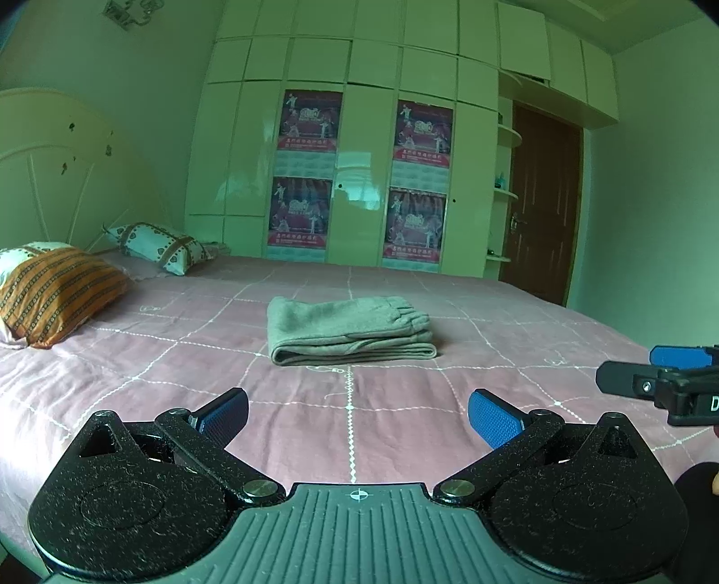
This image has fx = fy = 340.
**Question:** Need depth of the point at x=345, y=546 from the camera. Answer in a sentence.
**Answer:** Along the camera's viewing axis, the point at x=345, y=546 is 4.5 centimetres out.

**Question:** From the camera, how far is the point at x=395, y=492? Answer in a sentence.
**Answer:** From the lens, the point at x=395, y=492 is about 6.1 centimetres away.

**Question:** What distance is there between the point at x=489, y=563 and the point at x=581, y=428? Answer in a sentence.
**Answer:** Between the point at x=489, y=563 and the point at x=581, y=428, the distance is 6.1 centimetres.

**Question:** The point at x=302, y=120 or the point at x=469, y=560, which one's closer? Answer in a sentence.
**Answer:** Of the point at x=469, y=560 and the point at x=302, y=120, the camera is closer to the point at x=469, y=560.

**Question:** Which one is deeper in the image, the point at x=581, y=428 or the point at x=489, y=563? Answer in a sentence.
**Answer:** Checking the point at x=489, y=563 against the point at x=581, y=428, the farther from the camera turns out to be the point at x=581, y=428.

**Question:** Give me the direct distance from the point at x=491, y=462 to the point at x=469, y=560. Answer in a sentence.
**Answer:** The actual distance between the point at x=491, y=462 and the point at x=469, y=560 is close to 3.1 centimetres.

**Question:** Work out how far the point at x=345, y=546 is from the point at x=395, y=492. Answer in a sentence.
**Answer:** The estimated distance from the point at x=395, y=492 to the point at x=345, y=546 is 1.8 centimetres.

